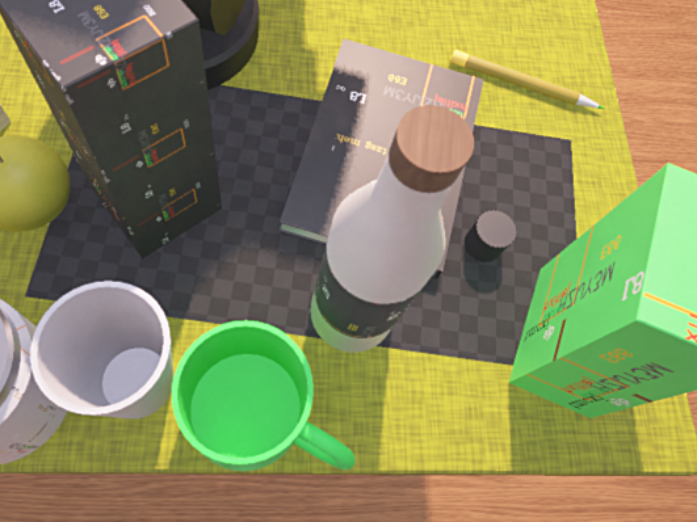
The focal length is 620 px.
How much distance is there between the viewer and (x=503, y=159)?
513 mm

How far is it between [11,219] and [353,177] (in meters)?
0.240

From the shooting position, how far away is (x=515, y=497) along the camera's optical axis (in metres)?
1.155

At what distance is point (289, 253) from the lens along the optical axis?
0.457 meters

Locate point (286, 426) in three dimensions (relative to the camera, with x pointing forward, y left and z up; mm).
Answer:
(410, 41, -109)

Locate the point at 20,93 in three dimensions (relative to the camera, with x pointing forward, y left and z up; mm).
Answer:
(476, 261, 133)

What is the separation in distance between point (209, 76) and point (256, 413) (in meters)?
0.262

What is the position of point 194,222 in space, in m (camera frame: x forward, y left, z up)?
(0.450, 0.113, 0.029)

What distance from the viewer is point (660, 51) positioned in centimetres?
160.3

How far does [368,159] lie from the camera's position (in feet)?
1.562

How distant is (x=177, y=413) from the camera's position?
0.334 metres

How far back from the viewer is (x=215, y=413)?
0.406 metres

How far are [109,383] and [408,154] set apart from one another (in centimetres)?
27.7

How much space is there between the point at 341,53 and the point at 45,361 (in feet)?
1.094

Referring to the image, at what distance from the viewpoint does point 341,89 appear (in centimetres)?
49.7

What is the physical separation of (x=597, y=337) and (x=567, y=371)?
0.202 feet

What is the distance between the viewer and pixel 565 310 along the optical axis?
0.392 m
